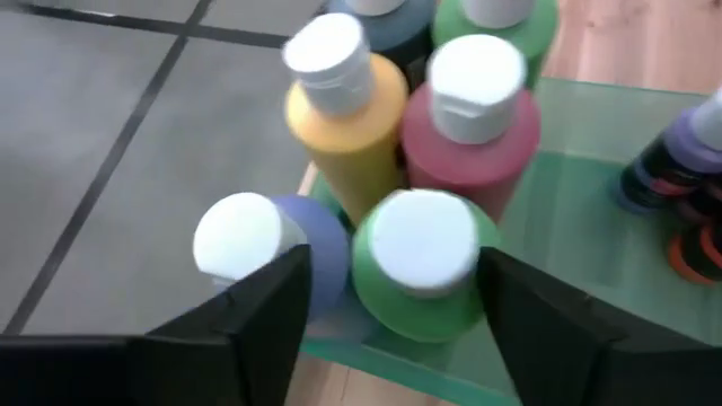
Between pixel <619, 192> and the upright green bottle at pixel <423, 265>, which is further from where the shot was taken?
pixel <619, 192>

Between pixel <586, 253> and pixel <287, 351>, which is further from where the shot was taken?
pixel <586, 253>

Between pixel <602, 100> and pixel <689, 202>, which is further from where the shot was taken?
pixel <602, 100>

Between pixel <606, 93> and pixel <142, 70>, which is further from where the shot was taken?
pixel <142, 70>

